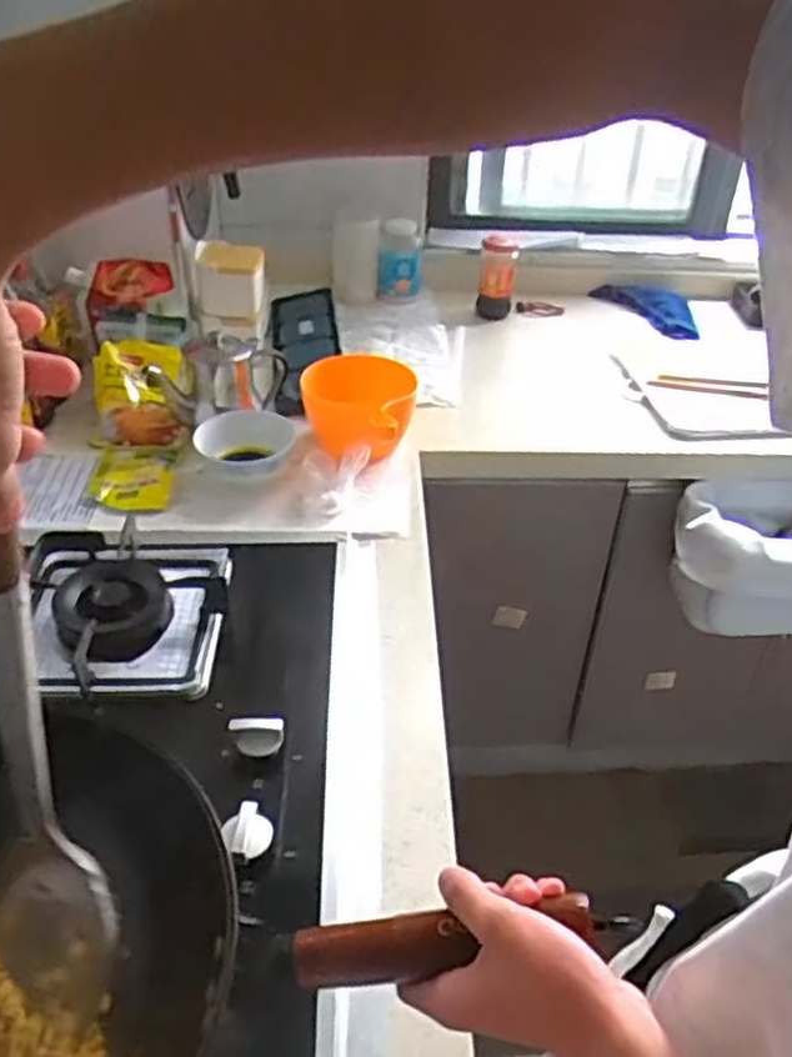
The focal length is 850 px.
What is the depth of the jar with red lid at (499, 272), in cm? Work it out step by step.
Edges: (502, 234), (492, 321)
True size ~ 16.0 cm
Apparent size = sqrt((502 - 492)**2 + (321 - 234)**2) = 88 px
Distance from the camera = focal length * true size / apparent size = 850 * 16.0 / 88 = 154.5 cm
